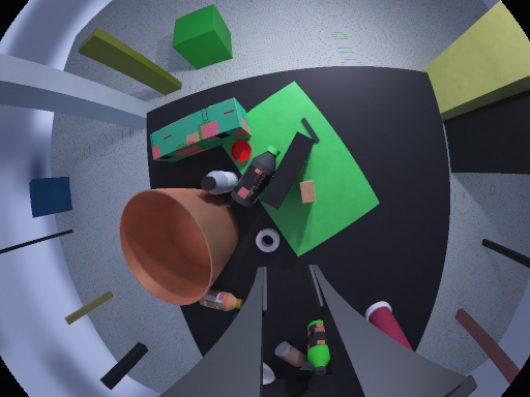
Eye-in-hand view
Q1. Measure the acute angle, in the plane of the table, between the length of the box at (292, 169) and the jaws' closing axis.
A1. 61 degrees

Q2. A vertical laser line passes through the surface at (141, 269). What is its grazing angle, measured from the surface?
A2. 2 degrees

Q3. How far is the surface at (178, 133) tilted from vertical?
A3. 90 degrees

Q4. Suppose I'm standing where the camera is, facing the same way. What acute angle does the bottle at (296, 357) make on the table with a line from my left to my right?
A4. 44 degrees

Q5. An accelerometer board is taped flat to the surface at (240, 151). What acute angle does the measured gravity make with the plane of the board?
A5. 89 degrees

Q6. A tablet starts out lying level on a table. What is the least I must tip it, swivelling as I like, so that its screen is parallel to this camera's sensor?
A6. 12 degrees

